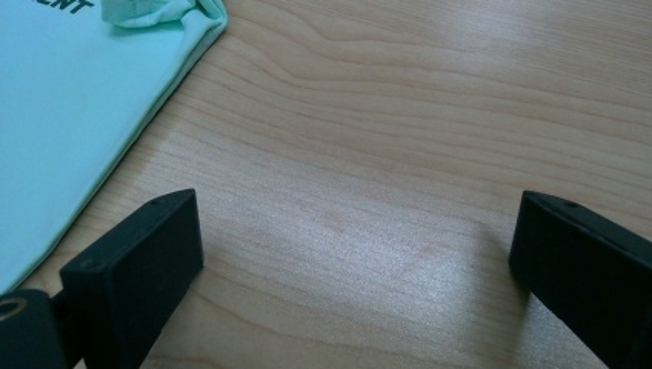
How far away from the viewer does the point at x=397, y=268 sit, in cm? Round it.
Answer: 10 cm
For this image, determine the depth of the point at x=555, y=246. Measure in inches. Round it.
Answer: 3 in
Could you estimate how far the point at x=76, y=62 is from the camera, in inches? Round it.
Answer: 5 in
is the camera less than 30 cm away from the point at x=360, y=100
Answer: yep
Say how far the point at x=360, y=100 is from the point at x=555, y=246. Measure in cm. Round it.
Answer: 8 cm
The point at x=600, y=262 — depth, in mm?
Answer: 61 mm
